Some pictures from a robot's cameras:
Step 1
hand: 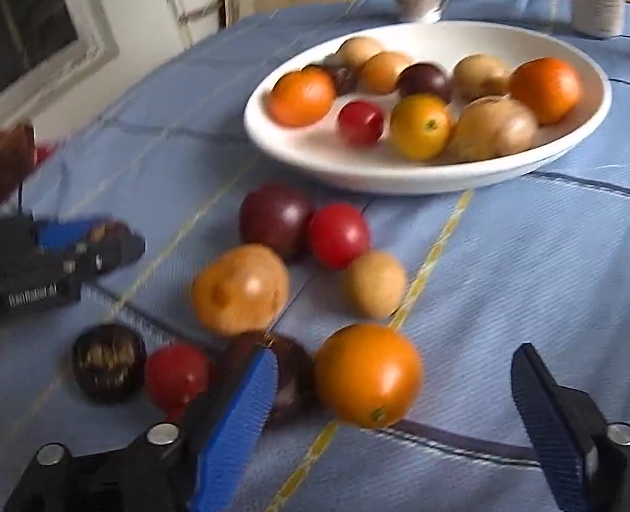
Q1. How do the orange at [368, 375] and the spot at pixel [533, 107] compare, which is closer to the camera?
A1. The orange at [368, 375].

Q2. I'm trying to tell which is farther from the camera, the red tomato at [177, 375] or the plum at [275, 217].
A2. The plum.

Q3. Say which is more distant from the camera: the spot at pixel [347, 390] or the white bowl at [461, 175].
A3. The white bowl at [461, 175].

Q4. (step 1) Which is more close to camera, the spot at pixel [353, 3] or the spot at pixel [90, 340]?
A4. The spot at pixel [90, 340].

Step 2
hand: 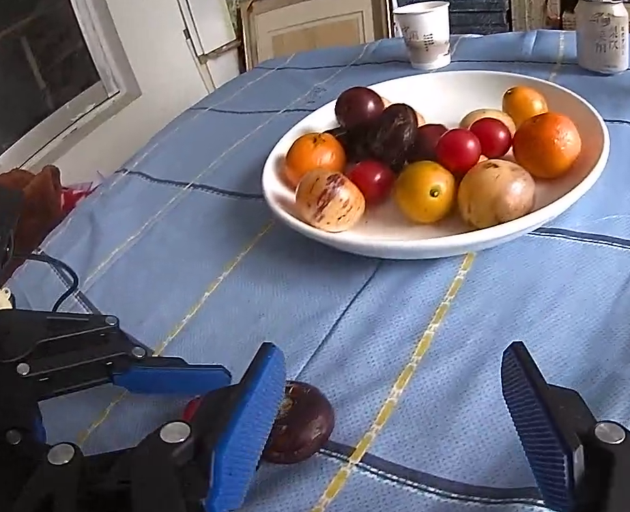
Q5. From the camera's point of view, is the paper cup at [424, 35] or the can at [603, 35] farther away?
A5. The paper cup.

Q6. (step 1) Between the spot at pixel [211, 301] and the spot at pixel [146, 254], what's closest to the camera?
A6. The spot at pixel [211, 301].

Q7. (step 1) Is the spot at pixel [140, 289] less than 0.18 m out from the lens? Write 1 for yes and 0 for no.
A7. 0

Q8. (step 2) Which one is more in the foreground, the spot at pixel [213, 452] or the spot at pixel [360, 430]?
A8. The spot at pixel [213, 452].

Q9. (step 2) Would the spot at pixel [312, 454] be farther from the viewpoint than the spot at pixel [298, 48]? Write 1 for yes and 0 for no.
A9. 0

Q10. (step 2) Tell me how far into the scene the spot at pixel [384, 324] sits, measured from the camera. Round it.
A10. Approximately 0.22 m.

